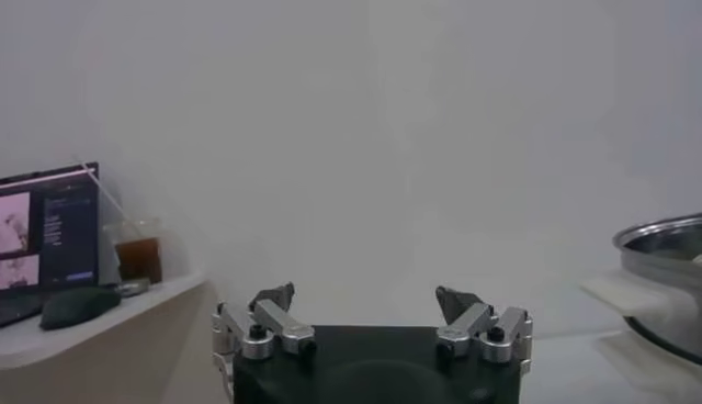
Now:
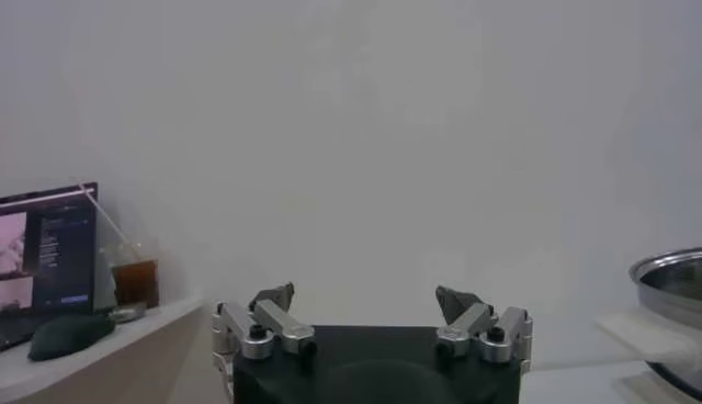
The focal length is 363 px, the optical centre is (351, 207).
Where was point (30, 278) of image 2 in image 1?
[36, 256]
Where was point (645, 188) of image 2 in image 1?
[638, 163]
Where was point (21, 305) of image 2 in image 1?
[28, 282]
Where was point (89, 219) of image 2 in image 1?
[91, 198]
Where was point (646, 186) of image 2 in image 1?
[639, 161]
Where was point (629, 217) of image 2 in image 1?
[621, 192]
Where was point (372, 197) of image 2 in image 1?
[369, 174]
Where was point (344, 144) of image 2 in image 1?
[342, 122]
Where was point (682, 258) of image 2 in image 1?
[665, 227]
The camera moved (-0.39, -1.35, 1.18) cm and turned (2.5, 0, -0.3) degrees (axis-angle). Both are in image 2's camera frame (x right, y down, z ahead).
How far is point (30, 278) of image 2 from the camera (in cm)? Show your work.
Same point in image 1: (36, 256)
Lens distortion: small
Corrected for the turn = (36, 256) rotated by (-2.5, 0, 0.3) degrees = (34, 271)
Shift in y = 271 - 278 = -7 px, too small to triangulate
Depth by eye ≈ 69.5 cm
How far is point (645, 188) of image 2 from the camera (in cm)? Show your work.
Same point in image 1: (638, 163)
Lens distortion: small
Corrected for the turn = (638, 163) rotated by (-2.5, 0, 0.3) degrees = (637, 180)
Shift in x = 637 - 645 = -8 px, too small to triangulate
Depth by eye ≈ 60.9 cm
